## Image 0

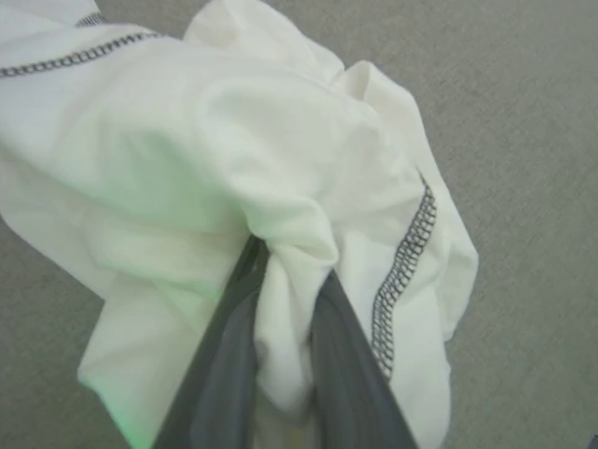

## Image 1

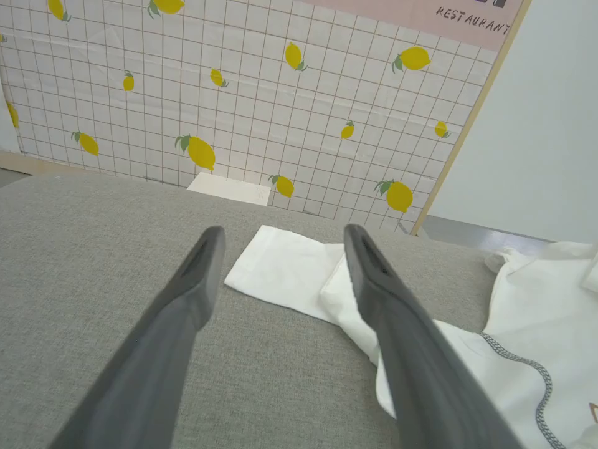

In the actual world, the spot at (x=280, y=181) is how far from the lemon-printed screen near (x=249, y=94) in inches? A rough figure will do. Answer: 10 in
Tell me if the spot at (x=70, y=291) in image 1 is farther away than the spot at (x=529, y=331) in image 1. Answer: no
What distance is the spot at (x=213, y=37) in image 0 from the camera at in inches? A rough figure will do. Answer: 5 in
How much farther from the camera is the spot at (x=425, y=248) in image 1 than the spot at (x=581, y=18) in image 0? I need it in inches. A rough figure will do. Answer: 6 in
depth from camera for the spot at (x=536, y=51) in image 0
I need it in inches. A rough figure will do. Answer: 8 in
